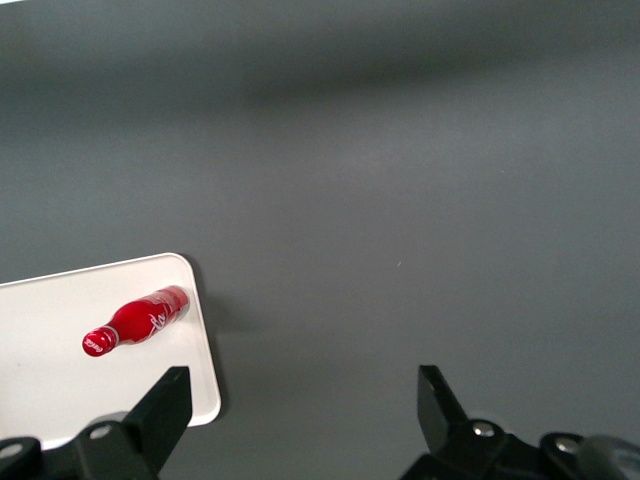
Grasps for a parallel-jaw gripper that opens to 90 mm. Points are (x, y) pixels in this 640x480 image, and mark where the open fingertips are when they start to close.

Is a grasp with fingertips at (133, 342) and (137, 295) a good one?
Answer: No

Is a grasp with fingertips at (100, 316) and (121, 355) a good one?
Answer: Yes

